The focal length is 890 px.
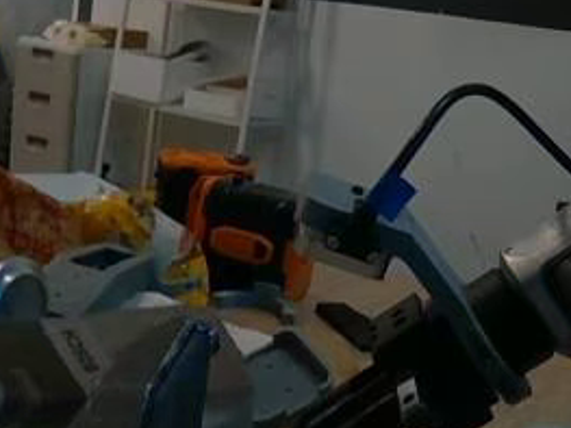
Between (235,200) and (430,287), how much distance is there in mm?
328

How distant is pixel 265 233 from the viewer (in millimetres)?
677

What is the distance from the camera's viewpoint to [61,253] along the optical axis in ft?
1.95

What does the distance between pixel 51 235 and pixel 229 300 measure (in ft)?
0.46

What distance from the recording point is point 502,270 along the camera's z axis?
0.39 metres

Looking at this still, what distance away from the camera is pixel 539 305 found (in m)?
0.38

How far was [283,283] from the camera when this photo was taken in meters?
0.68

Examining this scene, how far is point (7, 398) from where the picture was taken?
39.1 centimetres

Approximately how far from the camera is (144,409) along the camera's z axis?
86mm

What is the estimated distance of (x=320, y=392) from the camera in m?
0.48

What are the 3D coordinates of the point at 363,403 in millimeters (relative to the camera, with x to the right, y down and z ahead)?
(37, 88, 409)

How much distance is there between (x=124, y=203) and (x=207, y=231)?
7.5 cm

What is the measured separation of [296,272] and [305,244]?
288 millimetres

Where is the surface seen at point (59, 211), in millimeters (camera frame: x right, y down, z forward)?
(-157, -2, 625)

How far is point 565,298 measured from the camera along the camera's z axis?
37.8 centimetres

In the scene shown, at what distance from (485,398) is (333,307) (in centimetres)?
29.8

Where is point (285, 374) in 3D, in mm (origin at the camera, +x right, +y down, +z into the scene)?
(1, 90, 495)
